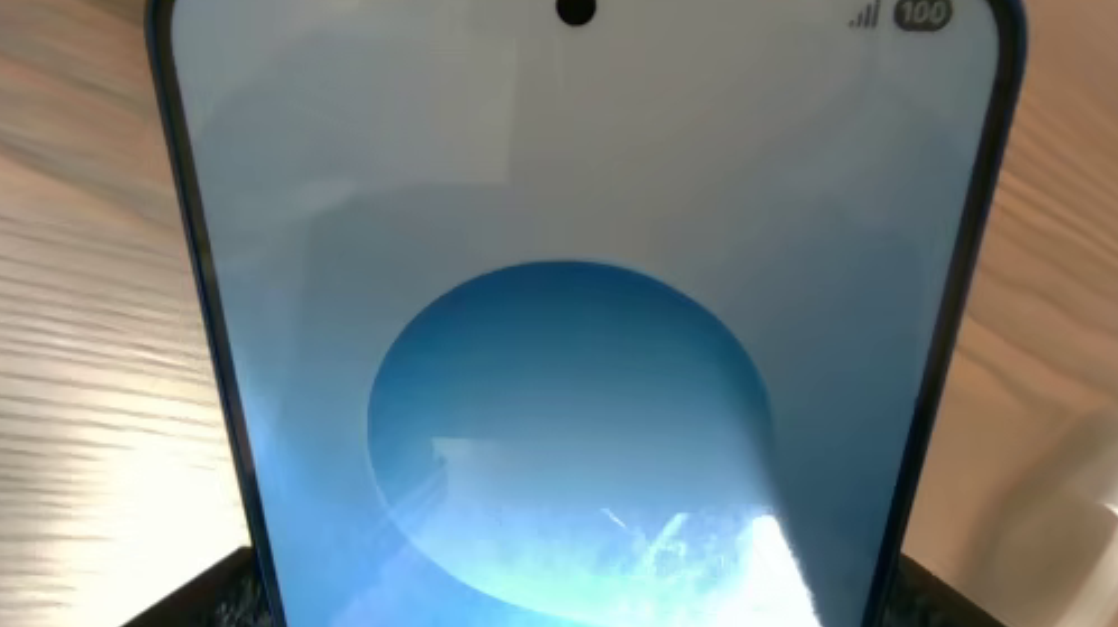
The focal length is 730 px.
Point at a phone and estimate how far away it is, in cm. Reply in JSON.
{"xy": [585, 166], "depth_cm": 6.7}
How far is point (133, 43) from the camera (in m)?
0.132
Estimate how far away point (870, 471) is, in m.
0.079
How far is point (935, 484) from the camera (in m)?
0.360
